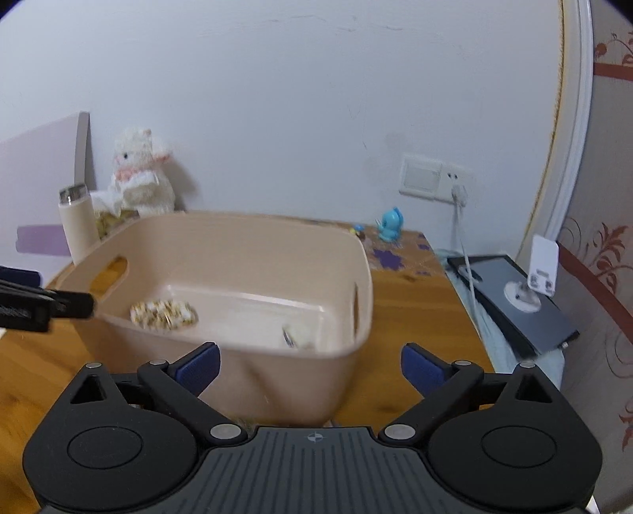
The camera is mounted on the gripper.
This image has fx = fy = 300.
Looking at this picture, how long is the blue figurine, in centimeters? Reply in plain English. In real life, the blue figurine is about 7.5 centimeters long.
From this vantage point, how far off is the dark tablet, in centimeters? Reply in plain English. The camera sees the dark tablet at a depth of 46.3 centimeters.
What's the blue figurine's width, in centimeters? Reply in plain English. To fit around the blue figurine, the fingers should spread 5.1 centimeters.
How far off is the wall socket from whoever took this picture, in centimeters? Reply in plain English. From the lens, the wall socket is about 61.1 centimeters away.
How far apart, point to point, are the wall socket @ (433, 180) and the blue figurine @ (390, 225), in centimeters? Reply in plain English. The segment joining the wall socket and the blue figurine has a length of 16.4 centimeters.
